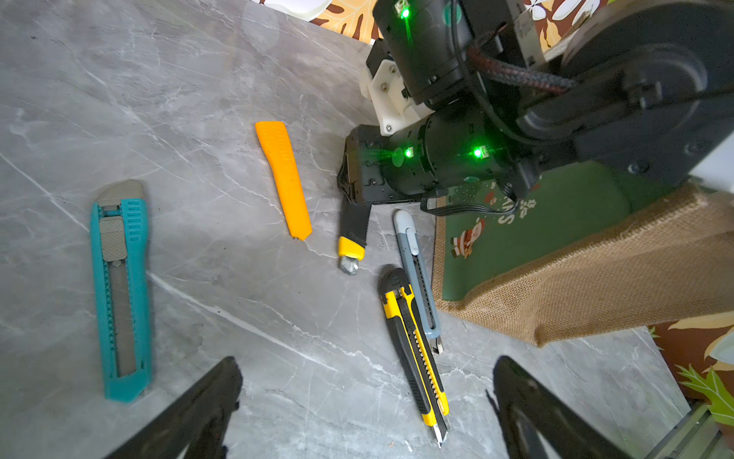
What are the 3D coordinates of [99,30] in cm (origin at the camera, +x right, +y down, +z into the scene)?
(-28.6, -19.8, 27.6)

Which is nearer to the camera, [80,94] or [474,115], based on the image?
[474,115]

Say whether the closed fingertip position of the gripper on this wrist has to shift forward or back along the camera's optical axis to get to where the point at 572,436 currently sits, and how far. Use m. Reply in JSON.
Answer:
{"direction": "back", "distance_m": 0.034}

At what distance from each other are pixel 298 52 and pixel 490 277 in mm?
405

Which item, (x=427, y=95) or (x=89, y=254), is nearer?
(x=427, y=95)

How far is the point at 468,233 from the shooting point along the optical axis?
34.1cm

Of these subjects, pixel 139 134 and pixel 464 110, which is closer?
pixel 464 110

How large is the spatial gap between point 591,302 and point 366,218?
27.0 cm

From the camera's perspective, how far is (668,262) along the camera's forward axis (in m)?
0.222

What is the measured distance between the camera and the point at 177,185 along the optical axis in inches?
9.66

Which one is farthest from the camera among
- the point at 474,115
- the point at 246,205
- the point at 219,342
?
the point at 246,205

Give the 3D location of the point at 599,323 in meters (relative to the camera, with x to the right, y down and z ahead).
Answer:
(0.265, 0.103, 0.290)

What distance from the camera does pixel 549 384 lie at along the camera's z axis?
34.2 cm

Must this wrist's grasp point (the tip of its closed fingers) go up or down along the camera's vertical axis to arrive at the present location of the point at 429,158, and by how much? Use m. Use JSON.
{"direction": "up", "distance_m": 0.097}

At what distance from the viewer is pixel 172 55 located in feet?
0.993

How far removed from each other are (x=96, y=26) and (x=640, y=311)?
25.03 inches

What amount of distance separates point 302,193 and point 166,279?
0.143m

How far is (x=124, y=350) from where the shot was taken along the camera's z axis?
180 millimetres

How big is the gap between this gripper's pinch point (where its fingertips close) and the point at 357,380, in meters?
0.171

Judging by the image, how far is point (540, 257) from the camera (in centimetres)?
21.5

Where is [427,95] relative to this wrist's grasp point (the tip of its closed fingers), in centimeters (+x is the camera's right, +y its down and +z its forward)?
(3.8, -12.6, 6.3)

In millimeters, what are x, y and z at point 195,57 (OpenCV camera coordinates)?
(-208, -195, 315)

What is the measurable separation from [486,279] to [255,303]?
235 mm

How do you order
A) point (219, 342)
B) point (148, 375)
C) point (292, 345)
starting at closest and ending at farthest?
point (148, 375) → point (219, 342) → point (292, 345)

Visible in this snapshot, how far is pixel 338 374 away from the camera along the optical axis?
0.780 feet

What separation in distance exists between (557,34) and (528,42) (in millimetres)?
695

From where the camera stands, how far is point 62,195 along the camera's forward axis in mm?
206
